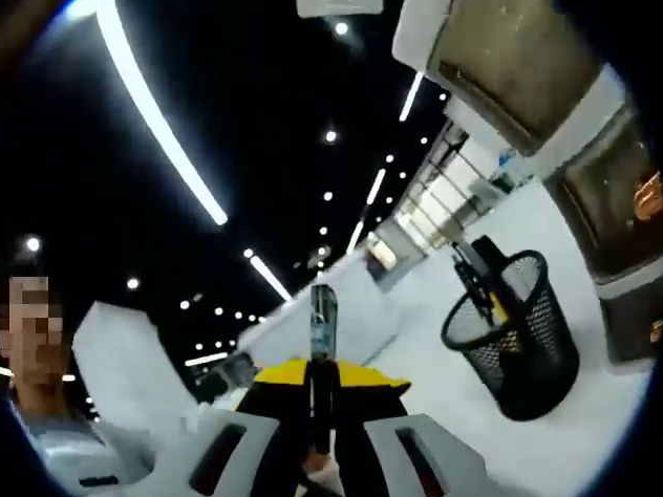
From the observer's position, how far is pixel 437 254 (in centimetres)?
85.3

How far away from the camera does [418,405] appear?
18.3 cm

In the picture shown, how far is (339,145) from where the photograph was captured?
10.359 feet

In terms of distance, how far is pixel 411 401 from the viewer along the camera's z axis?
0.197 metres

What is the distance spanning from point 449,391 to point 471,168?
5.087m

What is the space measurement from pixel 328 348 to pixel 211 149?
2.450m

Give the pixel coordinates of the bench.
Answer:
[583,438]

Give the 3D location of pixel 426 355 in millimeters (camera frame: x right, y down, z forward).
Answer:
(136, 151, 269)

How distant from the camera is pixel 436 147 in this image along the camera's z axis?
14.500 ft

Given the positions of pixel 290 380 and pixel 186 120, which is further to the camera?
pixel 186 120

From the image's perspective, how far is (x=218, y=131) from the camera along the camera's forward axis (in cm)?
180.2

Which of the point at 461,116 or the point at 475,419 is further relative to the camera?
the point at 461,116

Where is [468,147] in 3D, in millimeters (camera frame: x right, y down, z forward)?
(2879, -2154, 3684)

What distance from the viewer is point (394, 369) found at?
11.48 inches

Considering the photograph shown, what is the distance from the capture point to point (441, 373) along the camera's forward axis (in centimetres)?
20.9

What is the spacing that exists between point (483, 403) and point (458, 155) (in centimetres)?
523.1

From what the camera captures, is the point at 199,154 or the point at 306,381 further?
the point at 199,154

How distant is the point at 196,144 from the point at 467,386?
8.017ft

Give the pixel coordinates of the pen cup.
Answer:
(512, 336)
